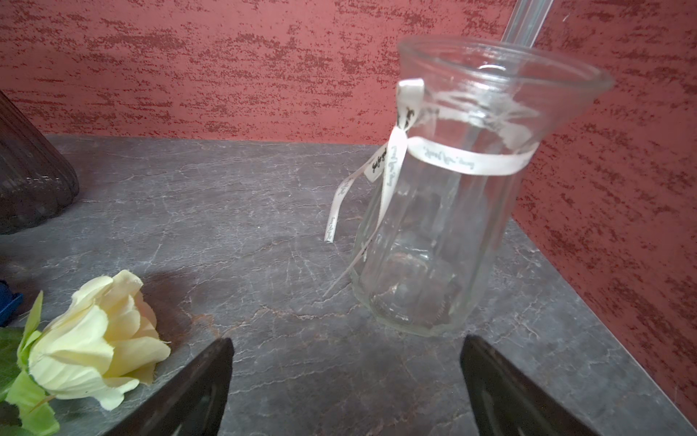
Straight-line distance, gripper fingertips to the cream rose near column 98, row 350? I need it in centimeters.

About 13.5 cm from the cream rose near column 98, row 350.

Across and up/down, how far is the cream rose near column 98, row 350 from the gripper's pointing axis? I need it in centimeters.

It's 13.0 cm left and 3.0 cm down.

